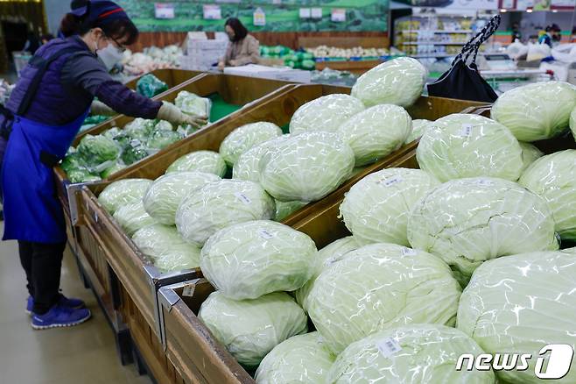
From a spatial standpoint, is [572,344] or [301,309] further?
[301,309]

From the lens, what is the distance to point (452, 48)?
33.3 feet

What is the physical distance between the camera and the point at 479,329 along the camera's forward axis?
0.86 metres

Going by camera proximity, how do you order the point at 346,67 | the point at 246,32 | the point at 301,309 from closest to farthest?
the point at 301,309
the point at 246,32
the point at 346,67

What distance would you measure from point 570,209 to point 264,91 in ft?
7.81

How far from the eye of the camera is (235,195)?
1.58 meters

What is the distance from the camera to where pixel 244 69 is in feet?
13.0

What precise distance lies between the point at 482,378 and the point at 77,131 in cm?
272

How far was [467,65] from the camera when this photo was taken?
2488mm

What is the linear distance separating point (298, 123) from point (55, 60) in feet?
4.80

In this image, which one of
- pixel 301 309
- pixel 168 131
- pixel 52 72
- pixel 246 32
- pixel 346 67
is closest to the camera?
pixel 301 309

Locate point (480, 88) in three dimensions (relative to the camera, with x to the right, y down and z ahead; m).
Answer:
(0.94, -0.50, 2.34)

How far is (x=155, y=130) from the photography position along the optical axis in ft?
10.9

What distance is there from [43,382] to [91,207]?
1.03 metres

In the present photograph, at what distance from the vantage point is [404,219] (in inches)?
50.4

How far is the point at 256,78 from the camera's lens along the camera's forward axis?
3324 millimetres

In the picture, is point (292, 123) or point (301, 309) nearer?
point (301, 309)

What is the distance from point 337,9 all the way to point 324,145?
9.82 metres

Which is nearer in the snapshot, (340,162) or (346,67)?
(340,162)

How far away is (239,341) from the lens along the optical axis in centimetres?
124

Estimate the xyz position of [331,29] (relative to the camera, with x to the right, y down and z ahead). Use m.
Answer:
(0.96, -3.59, 10.56)

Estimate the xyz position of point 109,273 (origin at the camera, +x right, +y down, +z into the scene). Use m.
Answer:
(-0.89, 0.41, 2.38)

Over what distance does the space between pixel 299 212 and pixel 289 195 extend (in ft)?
0.23
